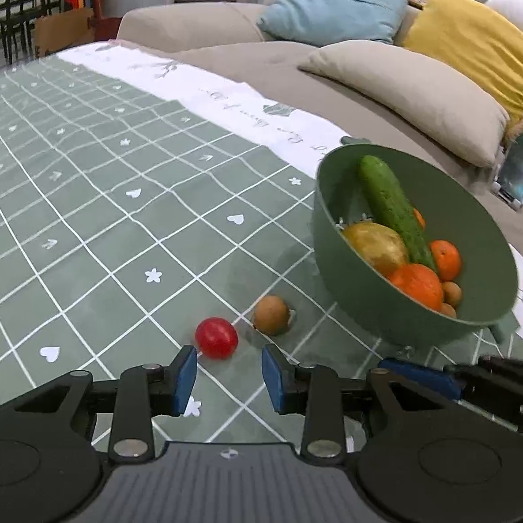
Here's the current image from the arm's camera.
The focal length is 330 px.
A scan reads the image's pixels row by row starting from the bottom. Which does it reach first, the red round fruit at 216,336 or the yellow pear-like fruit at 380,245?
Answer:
the red round fruit
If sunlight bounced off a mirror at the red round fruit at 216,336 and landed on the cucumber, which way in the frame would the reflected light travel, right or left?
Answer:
right
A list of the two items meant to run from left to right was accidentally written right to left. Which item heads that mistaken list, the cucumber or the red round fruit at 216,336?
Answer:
the cucumber
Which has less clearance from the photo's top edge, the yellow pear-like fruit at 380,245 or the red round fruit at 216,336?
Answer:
the yellow pear-like fruit
